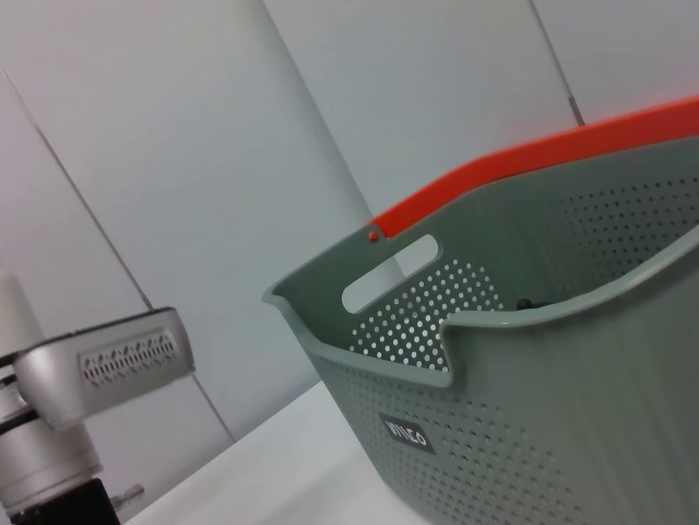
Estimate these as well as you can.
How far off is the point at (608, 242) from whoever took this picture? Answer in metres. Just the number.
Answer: 0.541
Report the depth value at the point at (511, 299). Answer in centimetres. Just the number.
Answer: 63.5
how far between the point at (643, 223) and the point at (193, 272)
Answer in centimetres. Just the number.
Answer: 51.8
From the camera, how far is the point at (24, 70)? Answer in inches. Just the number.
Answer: 28.4
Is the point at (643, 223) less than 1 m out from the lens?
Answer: yes
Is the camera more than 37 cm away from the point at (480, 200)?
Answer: yes
